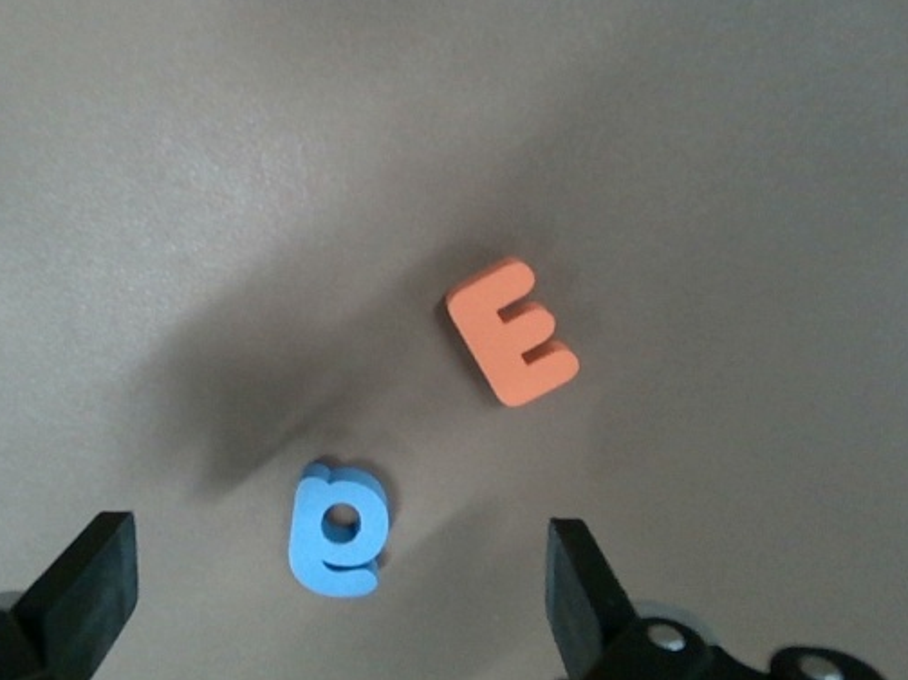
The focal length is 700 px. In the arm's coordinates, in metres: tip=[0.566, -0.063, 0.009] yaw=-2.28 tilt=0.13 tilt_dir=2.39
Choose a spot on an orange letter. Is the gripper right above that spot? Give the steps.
Orange letter: pixel (508, 332)
Where the gripper would land: (345, 525)
Error right in the image ≈ 0.039 m
Error up in the image ≈ 0.050 m
Image right, in the arm's axes = (cos(yaw), sin(yaw)) = (cos(-2.28), sin(-2.28)) = (-0.651, -0.759)
Image up, in the arm's axes = (-sin(yaw), cos(yaw)) = (0.759, -0.651)
Move = error right · image right + error up · image up = 0.039 · (-0.651, -0.759) + 0.050 · (0.759, -0.651) = (0.013, -0.062) m
New position = tip + move = (0.566, -0.063) + (0.013, -0.062) = (0.579, -0.125) m
Distance to move = √(0.013² + (-0.062)²) = 0.063 m
Lined up (within 0.02 m)? 0.063 ≥ 0.02, so no
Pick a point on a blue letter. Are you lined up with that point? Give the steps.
Blue letter: pixel (331, 558)
Where the gripper would land: (345, 525)
Error right in the image ≈ -0.003 m
Error up in the image ≈ -0.008 m
Image right, in the arm's axes = (cos(yaw), sin(yaw)) = (cos(-2.28), sin(-2.28)) = (-0.651, -0.759)
Image up, in the arm's axes = (-sin(yaw), cos(yaw)) = (0.759, -0.651)
Move = error right · image right + error up · image up = -0.003 · (-0.651, -0.759) + (-0.008) · (0.759, -0.651) = (-0.004, 0.007) m
New position = tip + move = (0.566, -0.063) + (-0.004, 0.007) = (0.562, -0.056) m
Distance to move = √((-0.004)² + 0.007²) = 0.008 m
Lined up (within 0.02 m)? 0.008 < 0.02, so yes
